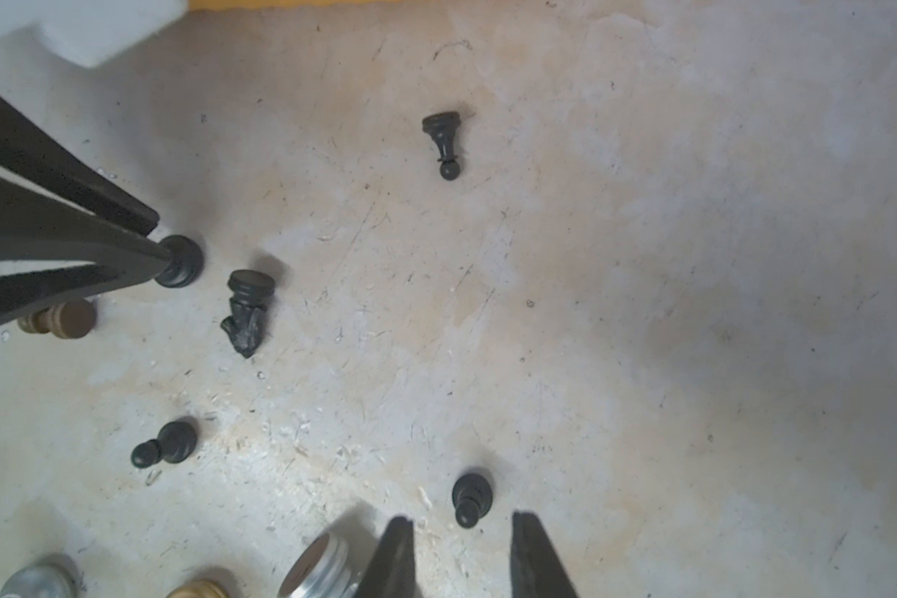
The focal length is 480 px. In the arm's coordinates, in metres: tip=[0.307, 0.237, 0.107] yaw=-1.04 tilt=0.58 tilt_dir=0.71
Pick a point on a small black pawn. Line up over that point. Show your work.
Small black pawn: pixel (441, 124)
Spot straight below the gripper: (494, 407)
Offset right in the image ≈ -0.021 m
Offset up in the image ≈ 0.101 m
Image right, in the arm's axes = (cos(yaw), sin(yaw)) = (cos(-1.04), sin(-1.04)) = (0.506, -0.862)
Image up, in the arm's axes = (-sin(yaw), cos(yaw)) = (0.862, 0.506)
Move = offset right * image right + offset up * image up = -0.021 * (0.506, -0.862) + 0.101 * (0.862, 0.506) = (0.076, 0.069) m
Goal = tip + move = (0.307, 0.237) + (0.076, 0.069) = (0.383, 0.306) m
Length of the move = sqrt(0.076^2 + 0.069^2) = 0.103 m
Lined up already (within 0.02 m)? 0.103 >= 0.02, so no
